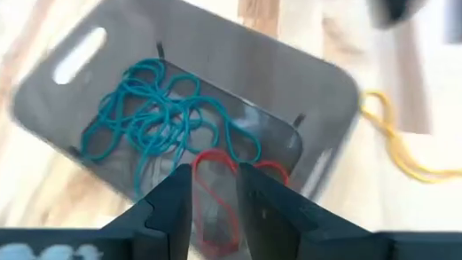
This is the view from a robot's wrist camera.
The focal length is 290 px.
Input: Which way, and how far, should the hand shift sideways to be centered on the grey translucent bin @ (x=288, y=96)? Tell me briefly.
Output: Estimate: 75 millimetres right.
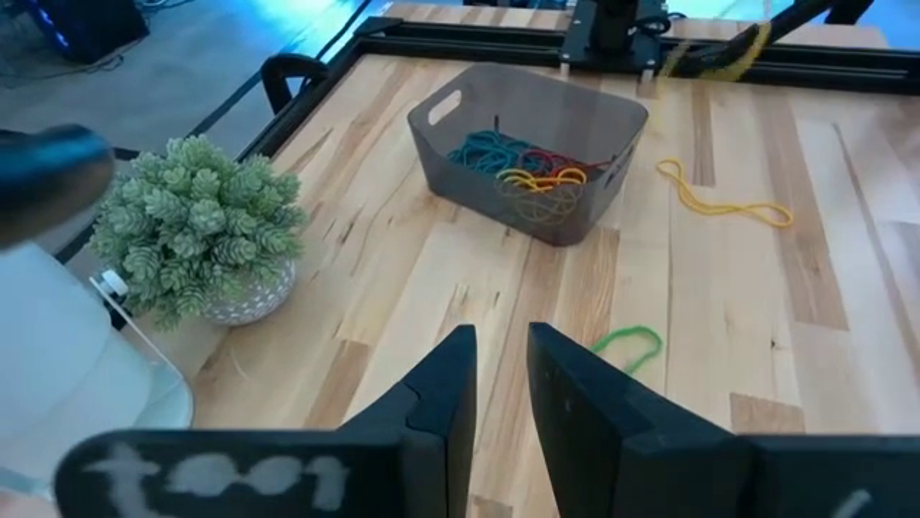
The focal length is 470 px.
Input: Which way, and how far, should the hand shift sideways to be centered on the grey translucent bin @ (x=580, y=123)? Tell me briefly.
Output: Estimate: 108 millimetres right.
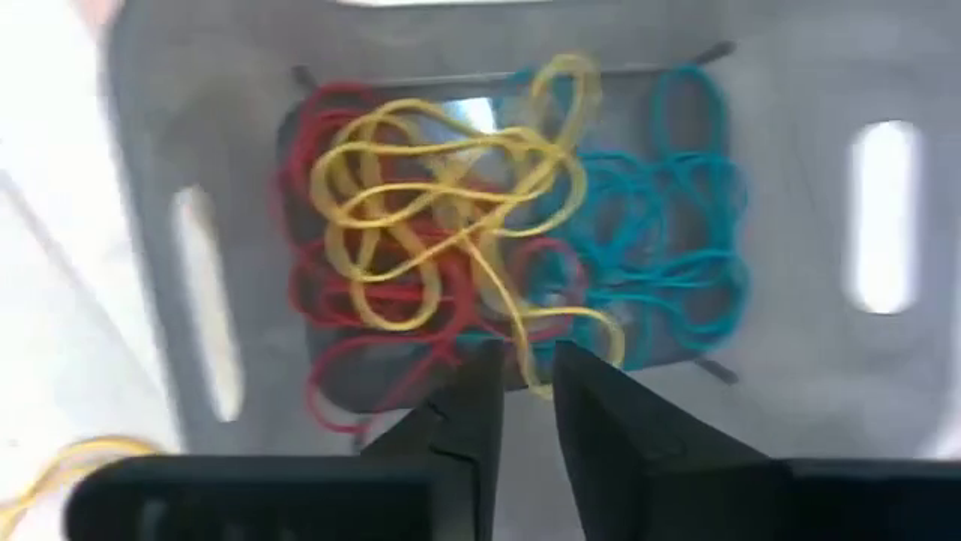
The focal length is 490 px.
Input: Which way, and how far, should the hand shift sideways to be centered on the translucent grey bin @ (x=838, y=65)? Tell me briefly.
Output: Estimate: 145 millimetres right.
